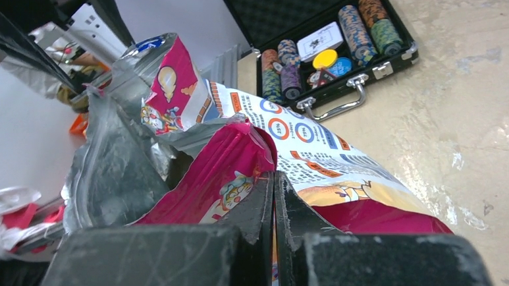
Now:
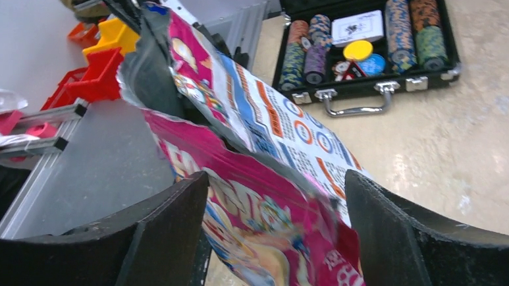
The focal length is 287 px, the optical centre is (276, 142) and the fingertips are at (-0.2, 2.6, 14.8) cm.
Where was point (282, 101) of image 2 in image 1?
[258, 104]
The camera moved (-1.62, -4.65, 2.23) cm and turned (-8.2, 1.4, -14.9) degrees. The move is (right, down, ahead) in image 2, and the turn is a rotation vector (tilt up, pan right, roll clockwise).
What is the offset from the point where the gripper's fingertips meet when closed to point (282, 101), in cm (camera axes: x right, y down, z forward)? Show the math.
Same point in image 1: (258, 104)
Lens distortion: small
Corrected for the turn = (258, 104) rotated by (8.2, -1.4, 14.9) degrees = (267, 57)
Disparity in y = 57 - 101 = -44 px
Pixels from centre = 57 - 142 = -85 px
Depth = (focal length × move down - pixels from centre × move ahead) / disparity = (287 × (-4.65) - (-85) × 2.23) / (-44) = (-1334.55 - (-189.55)) / (-44) = -1145 / (-44) = 26.0 cm
Right of the camera = (x - centre x) × depth / focal length = (282 - 276) × 26.0 / 287 = 0.5 cm
Down from the camera = (y - centre y) × depth / focal length = (101 - 142) × 26.0 / 287 = -3.7 cm
From the fingertips = (right, down, depth) - fingertips = (0.5, -3.7, 26.0) - (-0.2, 2.6, 14.8) = (0.7, -6.3, 11.2) cm
Between the fingers? no
